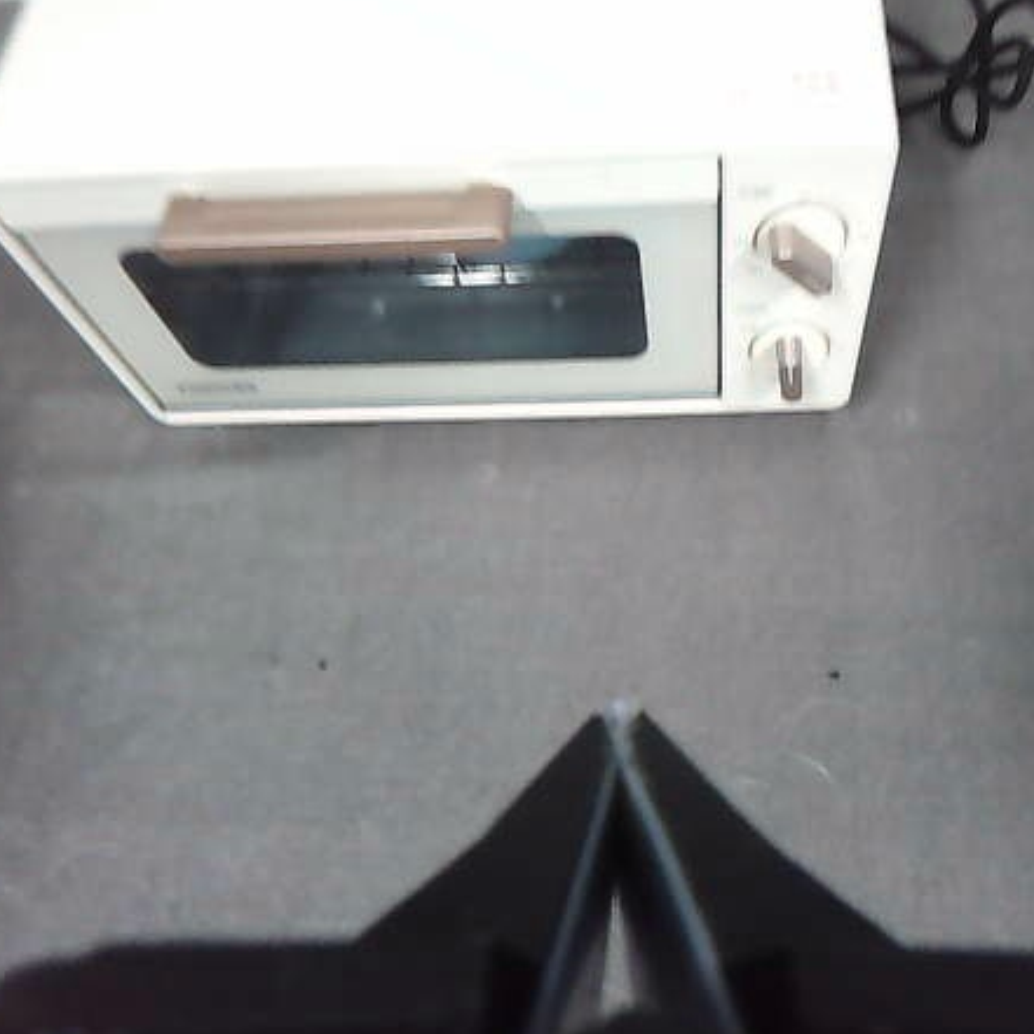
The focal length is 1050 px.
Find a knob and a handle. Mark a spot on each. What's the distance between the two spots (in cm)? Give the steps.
Knob: at (800, 240), depth ~ 41.4 cm
Handle: at (395, 223), depth ~ 38.9 cm
Offset in the image plane ~ 15.3 cm
Depth offset = 41.4 - 38.9 = 2.5 cm
Straight-line distance = sqrt(offset in the image plane**2 + depth offset**2) = sqrt(15.3**2 + 2.5**2) = 15.5 cm
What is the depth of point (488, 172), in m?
0.390
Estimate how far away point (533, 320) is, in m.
0.477
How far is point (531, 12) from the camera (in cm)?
40.8
